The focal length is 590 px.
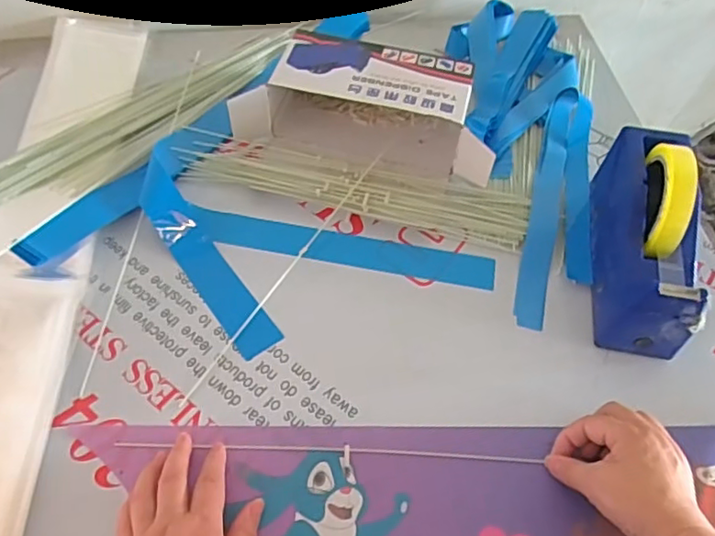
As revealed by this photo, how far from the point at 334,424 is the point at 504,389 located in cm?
15.3

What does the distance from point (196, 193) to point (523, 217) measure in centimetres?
34.1

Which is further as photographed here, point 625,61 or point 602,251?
point 625,61

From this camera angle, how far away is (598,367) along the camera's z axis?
0.536 metres

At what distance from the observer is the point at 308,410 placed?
1.664 ft

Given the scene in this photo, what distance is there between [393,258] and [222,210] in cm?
18.3

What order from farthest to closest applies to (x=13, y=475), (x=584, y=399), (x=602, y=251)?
1. (x=602, y=251)
2. (x=584, y=399)
3. (x=13, y=475)

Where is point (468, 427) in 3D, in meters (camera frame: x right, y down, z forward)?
(0.095, 0.136, 0.505)

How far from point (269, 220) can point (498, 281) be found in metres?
0.240

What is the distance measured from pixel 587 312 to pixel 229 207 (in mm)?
371

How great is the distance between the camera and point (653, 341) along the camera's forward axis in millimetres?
515

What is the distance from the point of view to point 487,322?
1.846ft

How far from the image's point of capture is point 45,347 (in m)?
0.516

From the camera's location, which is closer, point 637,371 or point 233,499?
point 233,499

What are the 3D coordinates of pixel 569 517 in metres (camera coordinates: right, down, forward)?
(0.166, 0.195, 0.464)

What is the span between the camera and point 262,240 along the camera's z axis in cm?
59.4

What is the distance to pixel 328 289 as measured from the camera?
0.570 m

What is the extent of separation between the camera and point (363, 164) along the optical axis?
2.097 feet

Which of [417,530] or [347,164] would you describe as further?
[347,164]

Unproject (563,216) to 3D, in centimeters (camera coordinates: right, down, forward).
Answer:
(21.5, -5.4, 61.8)

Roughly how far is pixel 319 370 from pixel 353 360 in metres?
0.032

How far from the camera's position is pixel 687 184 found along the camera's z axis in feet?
1.597

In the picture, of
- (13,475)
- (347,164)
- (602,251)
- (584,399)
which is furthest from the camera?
(347,164)
